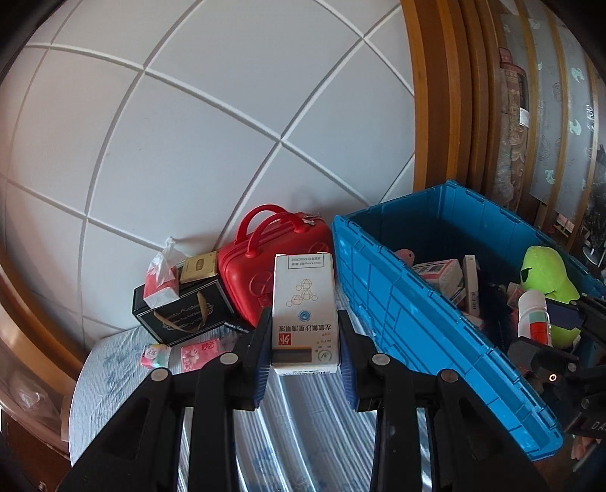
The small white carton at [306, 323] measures 3.1 cm across.
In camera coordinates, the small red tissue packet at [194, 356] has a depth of 52.4 cm.
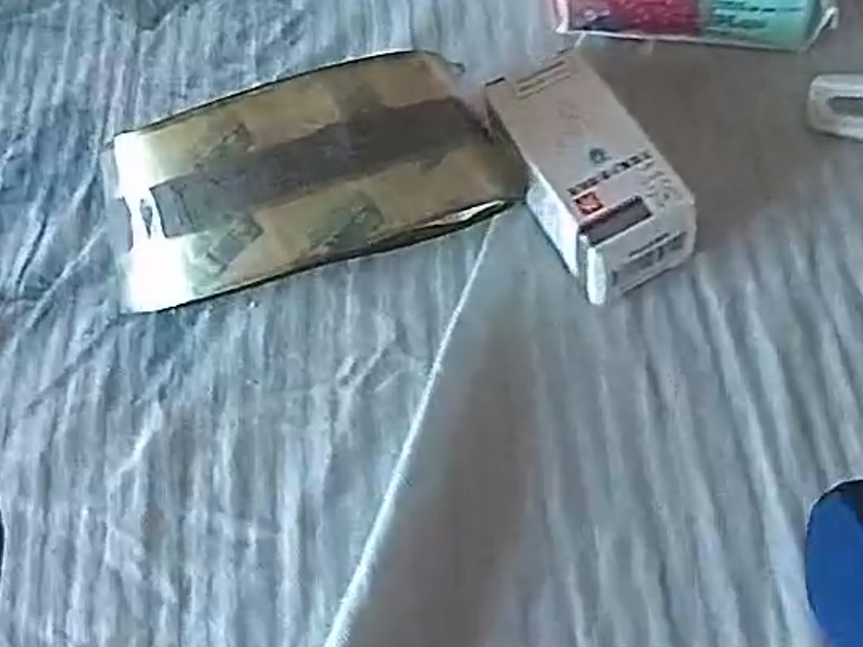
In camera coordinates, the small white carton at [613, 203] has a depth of 24.2 cm.
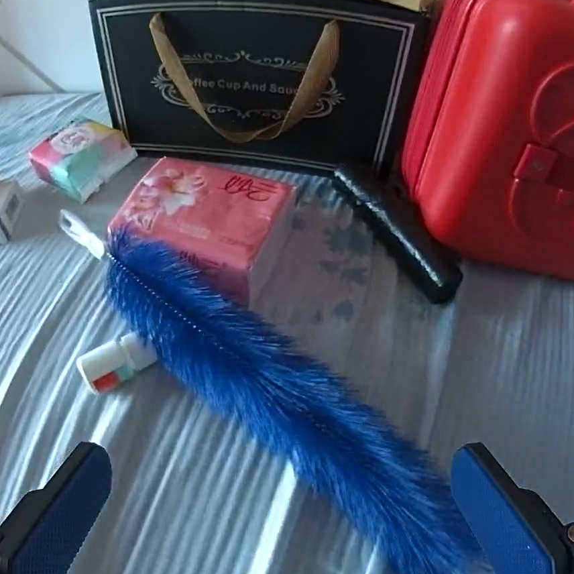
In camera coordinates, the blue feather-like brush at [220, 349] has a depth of 25.2 cm.
